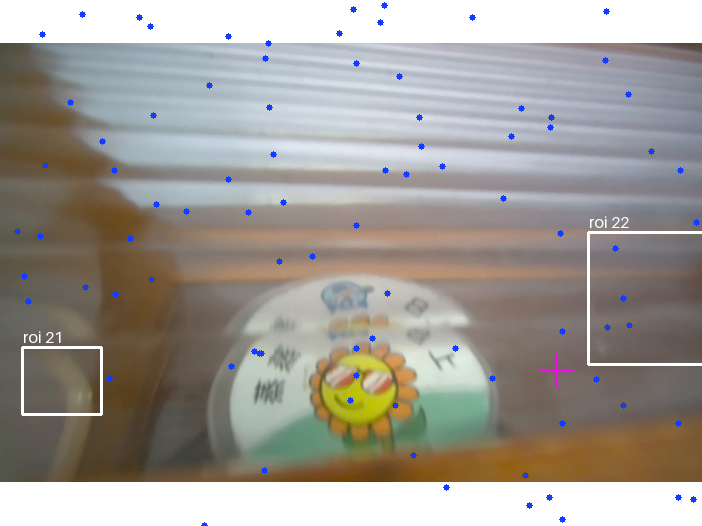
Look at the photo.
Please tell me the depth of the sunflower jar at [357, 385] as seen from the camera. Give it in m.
0.099 metres from the camera.
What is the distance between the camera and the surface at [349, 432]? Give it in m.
Its depth is about 0.087 metres.
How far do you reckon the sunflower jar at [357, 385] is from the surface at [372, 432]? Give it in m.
About 0.016 metres, straight-line.
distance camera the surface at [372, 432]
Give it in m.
Somewhere near 0.088 metres.
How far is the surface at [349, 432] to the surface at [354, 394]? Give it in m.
Around 0.012 metres.
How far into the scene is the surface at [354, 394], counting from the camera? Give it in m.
0.096 metres or so.
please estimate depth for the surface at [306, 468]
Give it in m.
Close to 0.077 metres.
